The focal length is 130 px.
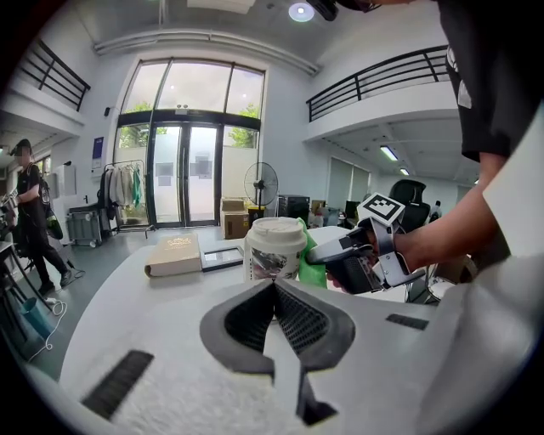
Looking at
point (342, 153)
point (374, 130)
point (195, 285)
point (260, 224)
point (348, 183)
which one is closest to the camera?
point (260, 224)

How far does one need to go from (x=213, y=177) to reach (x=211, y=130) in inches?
43.44

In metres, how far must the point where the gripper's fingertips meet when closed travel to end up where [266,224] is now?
0.092

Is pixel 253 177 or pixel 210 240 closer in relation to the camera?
pixel 210 240

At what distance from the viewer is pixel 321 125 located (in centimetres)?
259.2

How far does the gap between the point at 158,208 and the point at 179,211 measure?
1.650 ft

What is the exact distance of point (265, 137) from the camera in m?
2.797

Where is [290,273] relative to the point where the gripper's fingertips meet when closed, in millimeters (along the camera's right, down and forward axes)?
(17, 29, 64)

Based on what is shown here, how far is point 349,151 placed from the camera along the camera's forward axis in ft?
13.708

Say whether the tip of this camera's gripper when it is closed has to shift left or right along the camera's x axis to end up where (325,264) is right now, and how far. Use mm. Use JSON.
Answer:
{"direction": "right", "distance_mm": 82}

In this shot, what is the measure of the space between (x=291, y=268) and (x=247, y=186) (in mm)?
2950

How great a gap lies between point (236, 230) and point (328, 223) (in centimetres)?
271.4

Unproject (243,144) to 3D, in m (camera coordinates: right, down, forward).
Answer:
(-0.710, -1.740, 2.863)

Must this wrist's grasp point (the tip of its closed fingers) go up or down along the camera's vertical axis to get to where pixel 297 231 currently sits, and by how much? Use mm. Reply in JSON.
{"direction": "up", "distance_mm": 32}

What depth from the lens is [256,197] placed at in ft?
9.578

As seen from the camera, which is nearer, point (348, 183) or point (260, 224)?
point (260, 224)

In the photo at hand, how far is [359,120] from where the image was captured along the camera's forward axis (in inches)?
70.03

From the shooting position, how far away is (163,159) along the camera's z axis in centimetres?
213.3

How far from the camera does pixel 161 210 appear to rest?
2.334 metres

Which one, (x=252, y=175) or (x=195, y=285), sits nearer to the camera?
(x=195, y=285)

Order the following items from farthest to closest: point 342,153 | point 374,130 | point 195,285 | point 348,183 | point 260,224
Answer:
point 348,183, point 342,153, point 374,130, point 195,285, point 260,224

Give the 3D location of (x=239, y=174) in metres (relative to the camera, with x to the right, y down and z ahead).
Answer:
(-0.809, -1.006, 2.982)

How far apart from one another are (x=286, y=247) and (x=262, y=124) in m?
3.521

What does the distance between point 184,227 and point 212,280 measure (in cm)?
300.9

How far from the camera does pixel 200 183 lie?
8.624ft

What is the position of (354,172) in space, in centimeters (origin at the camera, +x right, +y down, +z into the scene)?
(330.0, -173.1, 450.3)

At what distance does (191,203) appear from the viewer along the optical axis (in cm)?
264.3
